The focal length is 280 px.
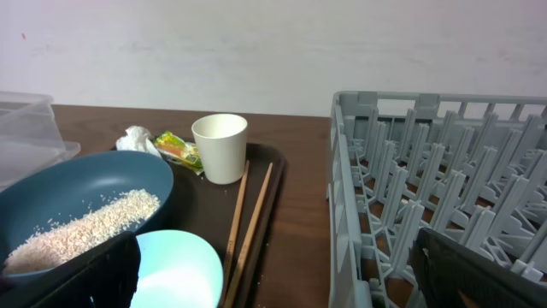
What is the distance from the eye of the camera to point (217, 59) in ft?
1.951

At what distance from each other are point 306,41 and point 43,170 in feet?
1.567

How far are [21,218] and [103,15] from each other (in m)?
0.463

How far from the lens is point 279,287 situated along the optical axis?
263mm

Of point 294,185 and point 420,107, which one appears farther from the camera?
point 420,107

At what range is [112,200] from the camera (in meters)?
0.366

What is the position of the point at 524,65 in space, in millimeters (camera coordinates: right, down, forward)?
(464, -160, 503)

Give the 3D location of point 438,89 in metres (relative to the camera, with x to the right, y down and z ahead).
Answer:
(0.333, -0.126, 0.548)

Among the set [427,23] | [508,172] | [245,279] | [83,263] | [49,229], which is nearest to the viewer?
[83,263]

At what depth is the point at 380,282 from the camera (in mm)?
250

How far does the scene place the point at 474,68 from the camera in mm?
519

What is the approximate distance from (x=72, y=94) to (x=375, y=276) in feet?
2.618

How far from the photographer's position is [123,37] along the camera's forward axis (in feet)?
1.988

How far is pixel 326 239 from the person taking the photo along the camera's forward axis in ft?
1.024

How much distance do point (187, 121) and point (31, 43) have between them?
0.434 meters

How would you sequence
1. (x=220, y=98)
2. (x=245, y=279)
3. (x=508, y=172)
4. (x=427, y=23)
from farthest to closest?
(x=220, y=98)
(x=427, y=23)
(x=508, y=172)
(x=245, y=279)

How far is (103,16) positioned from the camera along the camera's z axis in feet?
1.941

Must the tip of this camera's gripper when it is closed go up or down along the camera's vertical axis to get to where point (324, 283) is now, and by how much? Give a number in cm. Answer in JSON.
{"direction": "down", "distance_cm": 9.0}

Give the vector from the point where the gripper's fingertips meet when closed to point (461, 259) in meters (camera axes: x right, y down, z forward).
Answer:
(0.050, -0.007, -0.023)

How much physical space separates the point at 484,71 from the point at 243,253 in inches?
21.79

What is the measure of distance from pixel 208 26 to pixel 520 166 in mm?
589

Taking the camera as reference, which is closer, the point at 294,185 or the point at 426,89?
the point at 294,185

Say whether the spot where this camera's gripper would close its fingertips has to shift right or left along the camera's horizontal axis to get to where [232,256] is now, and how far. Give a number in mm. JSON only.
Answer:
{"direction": "left", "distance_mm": 40}

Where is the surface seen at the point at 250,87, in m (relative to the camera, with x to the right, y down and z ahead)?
(-0.044, -0.144, 0.614)

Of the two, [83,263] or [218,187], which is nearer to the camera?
[83,263]

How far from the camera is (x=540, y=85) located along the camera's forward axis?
0.515 meters

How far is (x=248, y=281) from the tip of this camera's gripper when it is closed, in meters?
0.193
